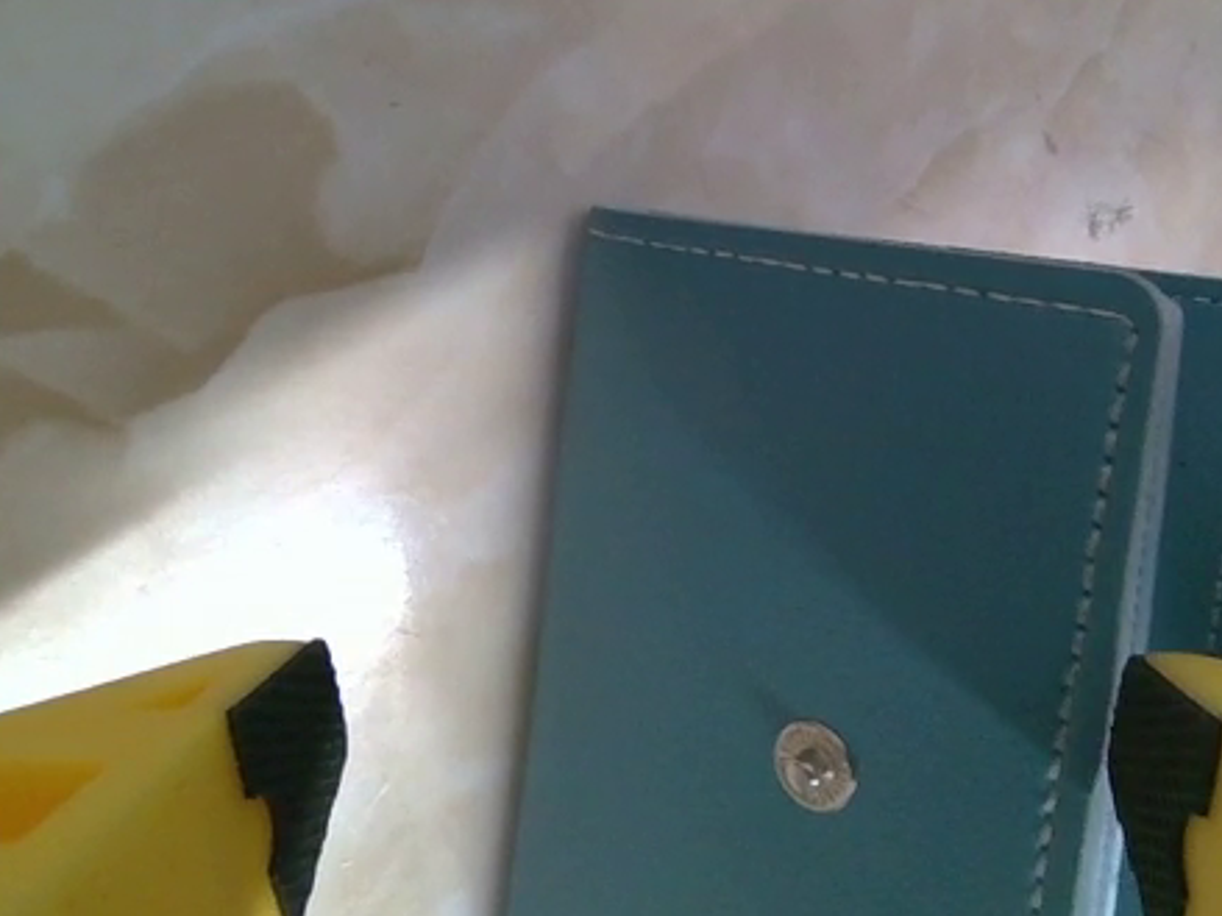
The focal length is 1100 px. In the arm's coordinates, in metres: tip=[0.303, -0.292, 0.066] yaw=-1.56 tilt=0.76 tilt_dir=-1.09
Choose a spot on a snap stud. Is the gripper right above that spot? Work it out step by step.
Snap stud: at (814, 761)
Where the gripper would land: (454, 536)
Offset right in the image ≈ 0.020 m
Offset up in the image ≈ -0.017 m
Image right, in the arm's axes = (cos(yaw), sin(yaw)) = (cos(-1.56), sin(-1.56)) = (0.011, -1.000)
Image up, in the arm's axes = (-sin(yaw), cos(yaw)) = (1.000, 0.011)
Move = offset right × image right + offset up × image up = 0.020 × (0.011, -1.000) + (-0.017) × (1.000, 0.011) = (-0.017, -0.020) m
Goal = tip + move = (0.303, -0.292) + (-0.017, -0.020) = (0.286, -0.312) m
Distance to move = √((-0.017)² + (-0.020)²) = 0.026 m
Lined up (within 0.02 m)? 0.026 ≥ 0.02, so no
